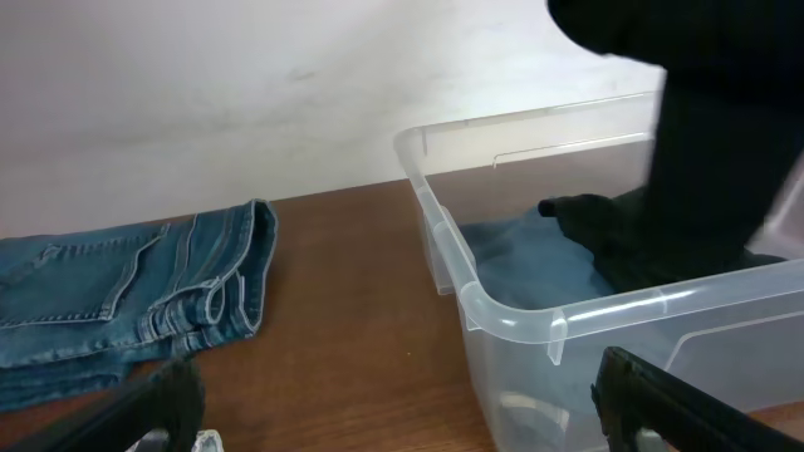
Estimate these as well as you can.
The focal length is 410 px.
Prompt: i need the depth for the container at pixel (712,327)
[cm]
Response: 17.3

Prompt: How much more must the gripper move forward for its fingers to be level with the blue cloth at pixel (123,295) in cm?
Response: 23.2

Prompt: How far to the side of the end effector does the blue cloth at pixel (123,295) lie in cm?
Response: left 25.5

